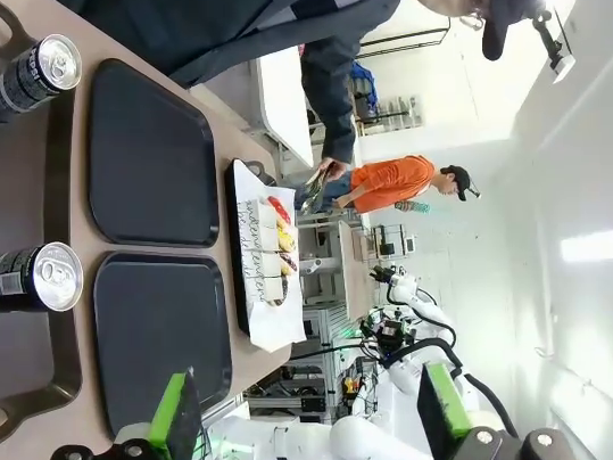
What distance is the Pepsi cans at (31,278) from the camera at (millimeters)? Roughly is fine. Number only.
241

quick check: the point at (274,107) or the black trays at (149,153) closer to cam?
black trays at (149,153)

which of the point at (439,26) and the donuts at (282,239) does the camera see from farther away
point at (439,26)

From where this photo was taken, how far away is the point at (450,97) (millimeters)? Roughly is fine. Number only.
4390

